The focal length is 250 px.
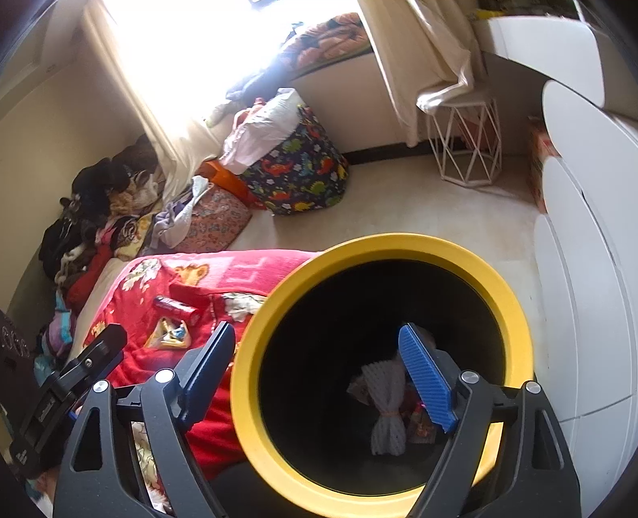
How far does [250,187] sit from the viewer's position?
1.238 metres

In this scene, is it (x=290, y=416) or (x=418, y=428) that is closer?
(x=290, y=416)

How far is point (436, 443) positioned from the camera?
0.813 feet

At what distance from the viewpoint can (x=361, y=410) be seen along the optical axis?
0.331m

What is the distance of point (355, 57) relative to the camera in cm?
89.5

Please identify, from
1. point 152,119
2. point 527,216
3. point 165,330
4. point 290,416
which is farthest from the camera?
point 152,119

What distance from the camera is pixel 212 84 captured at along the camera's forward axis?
1.345 metres

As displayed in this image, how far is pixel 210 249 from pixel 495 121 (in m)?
1.643

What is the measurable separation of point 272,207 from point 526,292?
49.35 inches

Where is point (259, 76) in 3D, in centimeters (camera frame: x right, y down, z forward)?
(-32.3, -101.0, 105.6)

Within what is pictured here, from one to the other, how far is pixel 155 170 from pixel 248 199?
77.6cm

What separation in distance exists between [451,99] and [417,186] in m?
0.480

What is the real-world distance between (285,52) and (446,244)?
1371mm

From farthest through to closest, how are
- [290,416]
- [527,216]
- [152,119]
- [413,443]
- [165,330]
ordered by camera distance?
[152,119], [527,216], [165,330], [413,443], [290,416]

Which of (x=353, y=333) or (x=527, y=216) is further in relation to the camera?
(x=527, y=216)

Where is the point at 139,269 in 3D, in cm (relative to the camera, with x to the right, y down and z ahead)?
(-56.7, 3.1, 62.8)

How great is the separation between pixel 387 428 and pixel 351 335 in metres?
0.150

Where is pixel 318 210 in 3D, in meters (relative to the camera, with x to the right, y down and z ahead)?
(-0.002, -0.258, 1.294)

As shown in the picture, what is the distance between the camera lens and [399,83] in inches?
32.10

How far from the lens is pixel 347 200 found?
4.097 feet

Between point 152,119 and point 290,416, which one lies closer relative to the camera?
point 290,416

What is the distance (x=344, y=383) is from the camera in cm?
34.8

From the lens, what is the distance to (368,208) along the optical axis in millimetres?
1141
